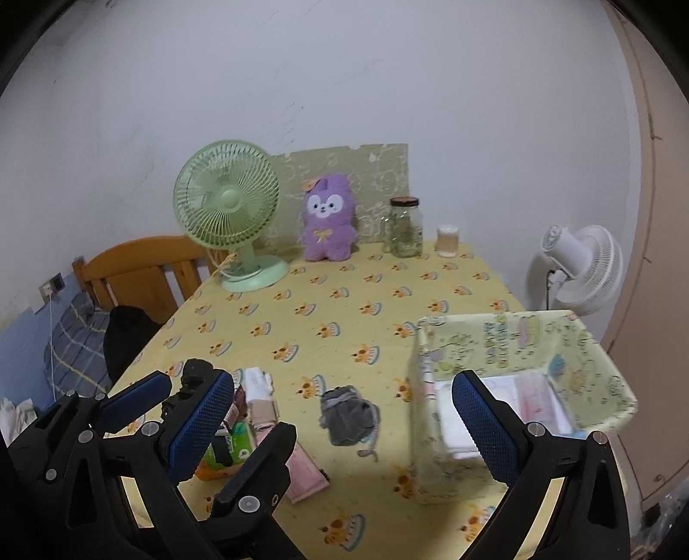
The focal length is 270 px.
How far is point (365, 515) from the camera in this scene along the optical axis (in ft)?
0.565

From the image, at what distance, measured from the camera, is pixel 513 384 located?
253 mm

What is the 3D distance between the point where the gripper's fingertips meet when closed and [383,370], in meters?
0.217

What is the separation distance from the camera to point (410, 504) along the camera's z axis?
17.7 centimetres

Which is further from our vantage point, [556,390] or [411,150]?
[411,150]

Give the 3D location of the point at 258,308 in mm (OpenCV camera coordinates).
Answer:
(-164, 22, 500)

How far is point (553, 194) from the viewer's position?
61.1 cm

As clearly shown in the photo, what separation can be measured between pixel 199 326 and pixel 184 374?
7.14 inches

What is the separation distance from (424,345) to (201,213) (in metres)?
0.442

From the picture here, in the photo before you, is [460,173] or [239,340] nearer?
[239,340]

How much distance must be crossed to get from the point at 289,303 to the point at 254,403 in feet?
0.845

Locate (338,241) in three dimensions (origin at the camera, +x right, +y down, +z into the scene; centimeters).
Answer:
(-1.1, -13.6, 63.7)

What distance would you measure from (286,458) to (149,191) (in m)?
0.969

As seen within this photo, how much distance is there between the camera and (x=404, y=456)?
0.731 feet

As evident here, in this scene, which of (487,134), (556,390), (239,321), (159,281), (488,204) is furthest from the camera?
(159,281)

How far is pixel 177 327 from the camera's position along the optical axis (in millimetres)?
462

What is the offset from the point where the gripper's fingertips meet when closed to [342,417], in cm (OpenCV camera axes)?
(-0.1, 8.0, 11.0)

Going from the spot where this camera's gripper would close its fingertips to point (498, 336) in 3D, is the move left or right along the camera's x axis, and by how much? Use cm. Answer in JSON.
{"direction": "right", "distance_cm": 16.5}

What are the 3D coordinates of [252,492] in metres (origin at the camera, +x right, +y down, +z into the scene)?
(-0.032, 0.069, 0.071)

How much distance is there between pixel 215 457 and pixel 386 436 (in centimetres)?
17.8

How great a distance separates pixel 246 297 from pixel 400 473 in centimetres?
45.8

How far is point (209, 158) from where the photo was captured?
0.393m

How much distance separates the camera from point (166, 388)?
12.8 cm

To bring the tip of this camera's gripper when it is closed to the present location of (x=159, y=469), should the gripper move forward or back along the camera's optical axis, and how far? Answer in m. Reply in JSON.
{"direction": "back", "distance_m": 0.082}

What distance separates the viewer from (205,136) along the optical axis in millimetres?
604

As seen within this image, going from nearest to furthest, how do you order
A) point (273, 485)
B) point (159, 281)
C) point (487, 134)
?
point (273, 485) < point (487, 134) < point (159, 281)
